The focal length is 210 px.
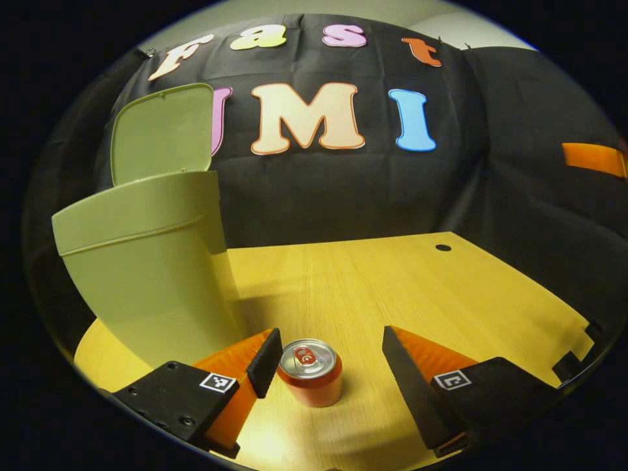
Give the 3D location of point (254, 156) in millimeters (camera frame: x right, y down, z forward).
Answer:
(-184, -270, 570)

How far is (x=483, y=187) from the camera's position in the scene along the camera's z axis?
55.8 centimetres

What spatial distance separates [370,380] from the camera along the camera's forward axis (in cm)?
19.6

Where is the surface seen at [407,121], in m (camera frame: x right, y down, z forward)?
(0.295, -0.432, 0.543)

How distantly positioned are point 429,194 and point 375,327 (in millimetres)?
566

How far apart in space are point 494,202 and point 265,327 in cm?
85.9

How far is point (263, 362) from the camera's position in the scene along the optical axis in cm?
9.8

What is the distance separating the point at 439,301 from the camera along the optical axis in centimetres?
32.8

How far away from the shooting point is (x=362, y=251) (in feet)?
1.94

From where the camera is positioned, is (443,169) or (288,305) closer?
(288,305)

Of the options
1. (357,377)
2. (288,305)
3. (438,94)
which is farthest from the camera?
(438,94)

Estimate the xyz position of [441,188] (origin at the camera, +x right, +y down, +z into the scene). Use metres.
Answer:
(0.443, -0.194, 0.620)

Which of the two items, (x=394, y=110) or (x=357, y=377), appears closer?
(x=357, y=377)

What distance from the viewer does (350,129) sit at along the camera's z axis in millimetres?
559

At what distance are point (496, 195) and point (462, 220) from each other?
0.19 m

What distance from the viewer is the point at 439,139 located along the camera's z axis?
550 mm

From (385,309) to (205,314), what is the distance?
0.959ft

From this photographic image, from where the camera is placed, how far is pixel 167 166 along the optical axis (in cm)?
25.7

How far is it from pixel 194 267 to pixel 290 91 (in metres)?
0.63

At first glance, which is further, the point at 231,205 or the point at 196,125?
the point at 231,205

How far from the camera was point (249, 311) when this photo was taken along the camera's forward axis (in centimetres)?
35.9

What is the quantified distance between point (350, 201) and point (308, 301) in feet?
1.31

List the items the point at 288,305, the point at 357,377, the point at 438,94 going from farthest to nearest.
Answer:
the point at 438,94 → the point at 288,305 → the point at 357,377
